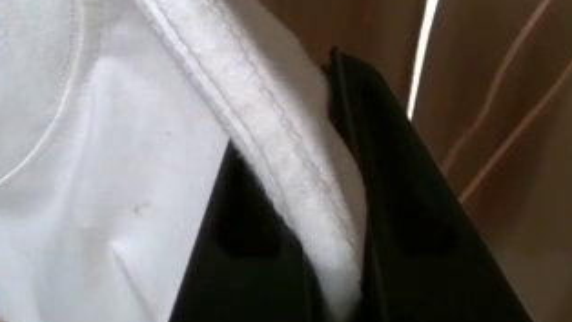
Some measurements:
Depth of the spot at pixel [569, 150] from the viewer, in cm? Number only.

76.0

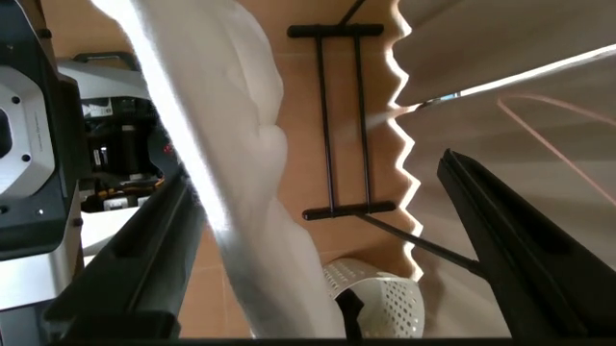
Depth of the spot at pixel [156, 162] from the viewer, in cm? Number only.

98.4

